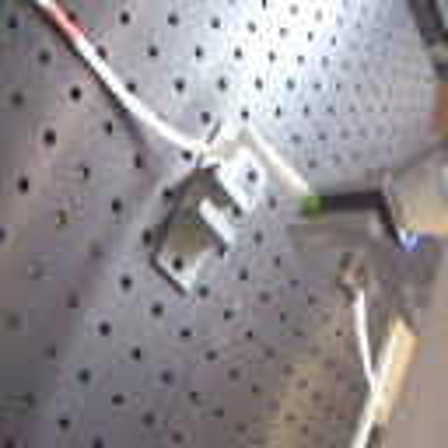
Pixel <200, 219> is 21 mm above the tabletop.
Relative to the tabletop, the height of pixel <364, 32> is 0 mm.
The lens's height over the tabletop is 207 mm.
